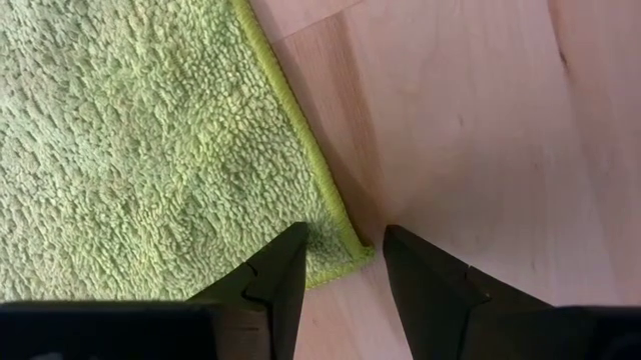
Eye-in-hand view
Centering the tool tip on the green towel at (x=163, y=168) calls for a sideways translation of 2.4in to the left.
